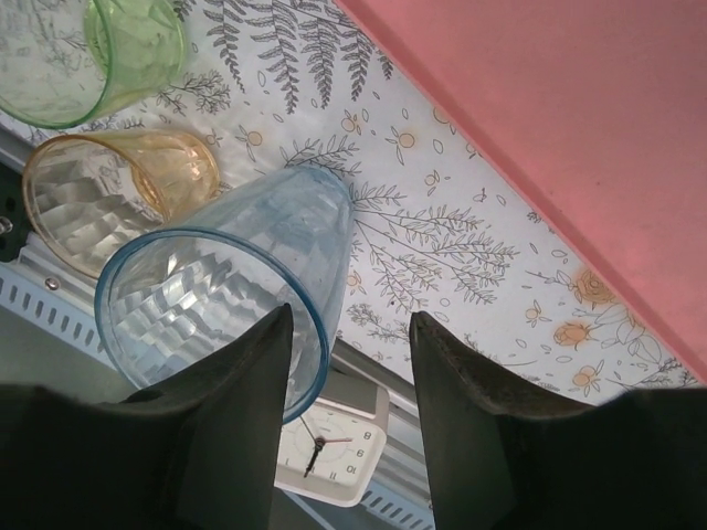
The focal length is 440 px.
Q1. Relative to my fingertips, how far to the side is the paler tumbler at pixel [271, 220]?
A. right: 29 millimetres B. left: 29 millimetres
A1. B

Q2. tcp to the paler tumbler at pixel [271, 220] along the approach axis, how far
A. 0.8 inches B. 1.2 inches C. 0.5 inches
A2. B

